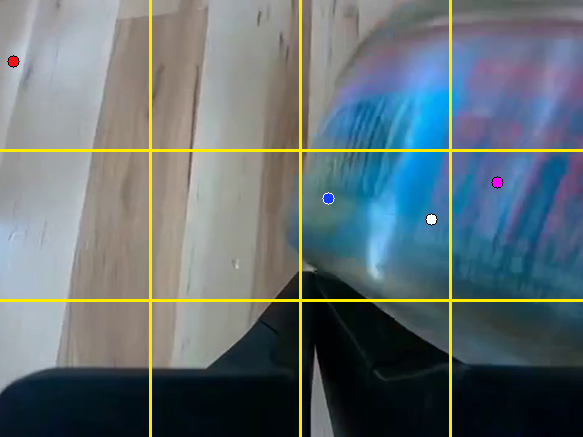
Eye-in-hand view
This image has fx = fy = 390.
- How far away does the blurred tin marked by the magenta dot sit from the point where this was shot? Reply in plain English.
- Depth: 8.7 centimetres.
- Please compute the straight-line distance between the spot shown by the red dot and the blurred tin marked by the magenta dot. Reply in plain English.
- Estimated: 20.5 centimetres.
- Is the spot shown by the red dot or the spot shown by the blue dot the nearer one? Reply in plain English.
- The spot shown by the blue dot, it seems.
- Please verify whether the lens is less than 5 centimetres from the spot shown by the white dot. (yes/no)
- No
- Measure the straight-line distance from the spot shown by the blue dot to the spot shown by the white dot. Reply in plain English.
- 2.7 centimetres
